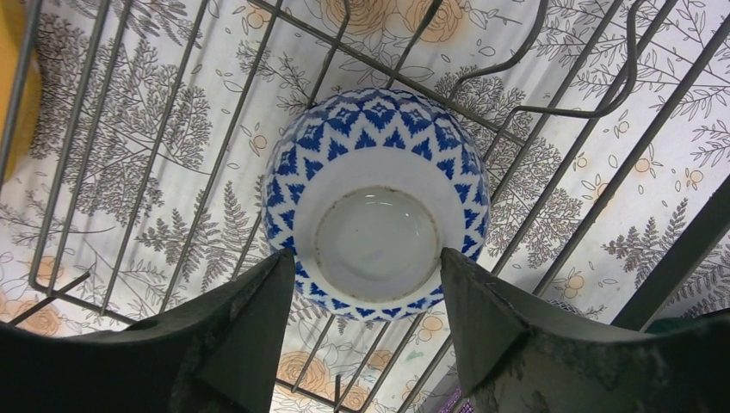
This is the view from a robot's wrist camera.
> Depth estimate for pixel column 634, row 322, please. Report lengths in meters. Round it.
0.12 meters
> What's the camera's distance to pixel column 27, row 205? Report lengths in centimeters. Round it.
22 centimeters
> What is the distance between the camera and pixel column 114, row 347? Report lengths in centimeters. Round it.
4 centimeters
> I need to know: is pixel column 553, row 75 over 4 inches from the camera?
yes
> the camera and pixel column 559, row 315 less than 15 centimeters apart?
yes
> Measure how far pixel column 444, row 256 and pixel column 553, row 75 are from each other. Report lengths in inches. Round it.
5 inches
